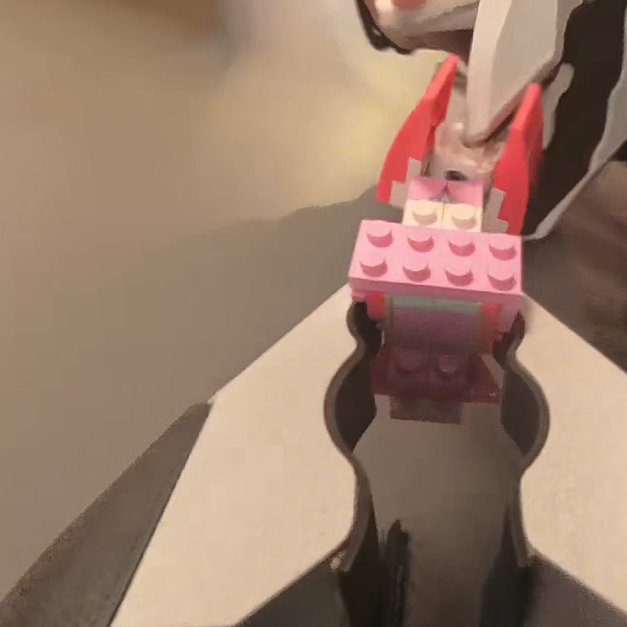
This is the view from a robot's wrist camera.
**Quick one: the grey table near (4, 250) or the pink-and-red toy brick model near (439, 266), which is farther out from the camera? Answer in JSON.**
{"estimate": "grey table"}

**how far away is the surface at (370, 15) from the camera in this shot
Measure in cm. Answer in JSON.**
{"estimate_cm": 21.7}

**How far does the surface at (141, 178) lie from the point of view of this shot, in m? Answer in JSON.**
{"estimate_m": 0.221}

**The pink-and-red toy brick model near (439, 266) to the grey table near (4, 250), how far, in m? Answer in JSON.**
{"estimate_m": 0.125}

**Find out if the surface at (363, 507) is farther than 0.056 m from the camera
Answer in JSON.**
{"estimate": true}

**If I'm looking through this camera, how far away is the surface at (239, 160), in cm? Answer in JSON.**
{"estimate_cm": 25.0}

